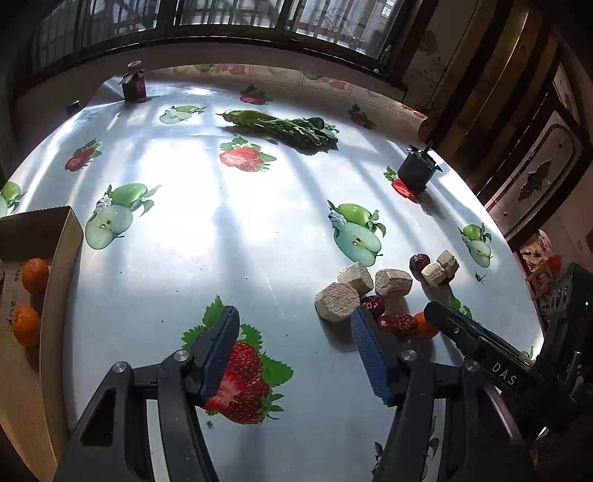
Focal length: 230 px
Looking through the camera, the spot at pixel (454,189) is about 39.1 centimeters away.
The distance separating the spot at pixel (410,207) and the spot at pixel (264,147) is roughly 23.6 centimeters.
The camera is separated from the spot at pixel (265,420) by 12.2 centimeters.
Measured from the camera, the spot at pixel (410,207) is 31.6 centimeters away.
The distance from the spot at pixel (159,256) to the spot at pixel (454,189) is 52.6 centimeters.
